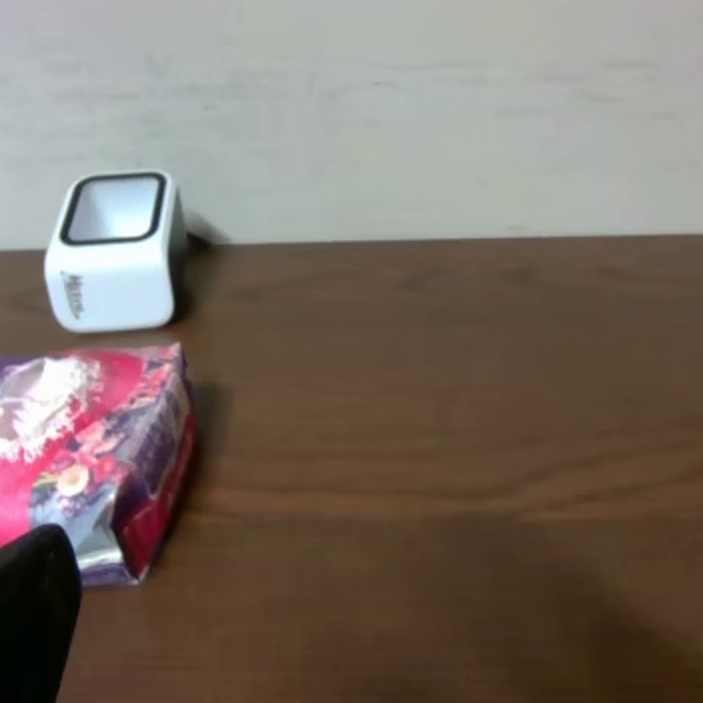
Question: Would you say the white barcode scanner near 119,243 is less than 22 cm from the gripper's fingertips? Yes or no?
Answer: No.

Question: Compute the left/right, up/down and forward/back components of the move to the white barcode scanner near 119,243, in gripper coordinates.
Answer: Left: 19.7 cm, then down: 5.9 cm, then forward: 37.8 cm.

